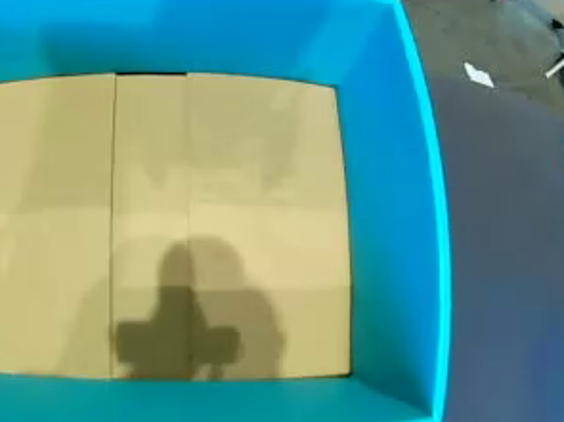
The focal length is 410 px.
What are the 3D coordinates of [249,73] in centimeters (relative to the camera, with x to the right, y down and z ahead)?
(-2.5, -13.2, 37.1)

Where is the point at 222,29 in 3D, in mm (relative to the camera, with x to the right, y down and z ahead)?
(-39, -147, 301)

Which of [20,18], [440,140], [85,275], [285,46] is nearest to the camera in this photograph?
[20,18]

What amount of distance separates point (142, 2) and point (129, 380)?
29.9 centimetres

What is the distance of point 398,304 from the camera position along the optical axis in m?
0.284

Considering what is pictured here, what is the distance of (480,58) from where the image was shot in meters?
1.497

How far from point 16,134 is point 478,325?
51.0 centimetres

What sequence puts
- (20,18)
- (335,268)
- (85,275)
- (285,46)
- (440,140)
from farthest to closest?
(440,140), (335,268), (285,46), (85,275), (20,18)

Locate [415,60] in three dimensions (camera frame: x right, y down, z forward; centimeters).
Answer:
(9.9, -10.8, 26.4)

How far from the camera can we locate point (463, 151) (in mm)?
439

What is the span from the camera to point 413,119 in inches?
10.45

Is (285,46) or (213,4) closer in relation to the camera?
(213,4)

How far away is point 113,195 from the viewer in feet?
1.059

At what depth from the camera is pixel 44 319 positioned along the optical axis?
287 mm

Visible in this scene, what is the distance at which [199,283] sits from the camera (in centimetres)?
32.8

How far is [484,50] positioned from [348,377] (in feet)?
5.546

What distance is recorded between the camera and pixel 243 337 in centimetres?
33.0

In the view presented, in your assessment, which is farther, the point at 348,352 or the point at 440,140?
the point at 440,140

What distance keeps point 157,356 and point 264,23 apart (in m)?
0.285

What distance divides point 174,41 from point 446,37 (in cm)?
150.8

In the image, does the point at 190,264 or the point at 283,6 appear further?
the point at 190,264

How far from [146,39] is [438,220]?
0.843 feet

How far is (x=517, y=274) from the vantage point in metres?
0.434
